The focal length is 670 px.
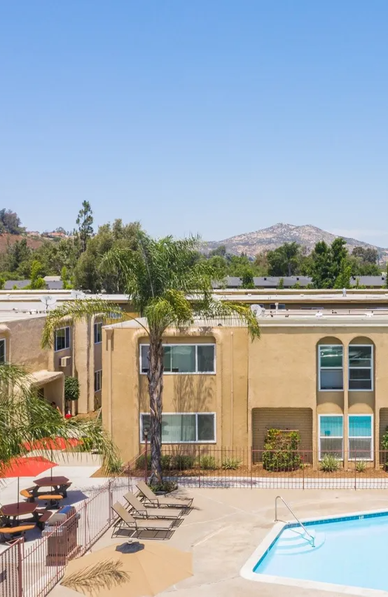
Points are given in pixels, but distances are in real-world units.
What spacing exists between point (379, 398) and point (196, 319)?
280 inches

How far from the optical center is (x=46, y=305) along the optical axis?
32.9 m

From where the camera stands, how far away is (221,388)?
79.5 feet

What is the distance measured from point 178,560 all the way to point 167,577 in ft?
2.35

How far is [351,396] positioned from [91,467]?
32.2 feet

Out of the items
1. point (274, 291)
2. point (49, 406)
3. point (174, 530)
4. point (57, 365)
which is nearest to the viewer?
point (49, 406)

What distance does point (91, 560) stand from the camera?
49.1 ft

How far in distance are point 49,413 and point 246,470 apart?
10.7 meters

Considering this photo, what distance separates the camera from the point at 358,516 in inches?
760

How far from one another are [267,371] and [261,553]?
27.4 feet

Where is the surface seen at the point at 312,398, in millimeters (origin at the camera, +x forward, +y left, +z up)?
(23984, -4228, -3567)

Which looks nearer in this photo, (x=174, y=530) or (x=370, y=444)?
(x=174, y=530)

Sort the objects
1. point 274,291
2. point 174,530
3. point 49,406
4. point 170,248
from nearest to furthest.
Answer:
point 49,406, point 174,530, point 170,248, point 274,291

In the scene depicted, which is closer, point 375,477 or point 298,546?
point 298,546

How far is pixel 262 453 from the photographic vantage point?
79.4ft

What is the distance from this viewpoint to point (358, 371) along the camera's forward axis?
24.1m

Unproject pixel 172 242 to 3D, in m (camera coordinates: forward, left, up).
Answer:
(21.88, 0.69, 1.82)

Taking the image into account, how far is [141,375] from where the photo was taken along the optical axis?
2434cm

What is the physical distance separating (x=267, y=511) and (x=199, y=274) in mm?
7592

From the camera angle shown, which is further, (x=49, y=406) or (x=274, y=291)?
(x=274, y=291)

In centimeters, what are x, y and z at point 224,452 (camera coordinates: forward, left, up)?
(2411, -109, -552)

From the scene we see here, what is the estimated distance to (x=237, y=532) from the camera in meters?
18.1

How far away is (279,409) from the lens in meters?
24.4
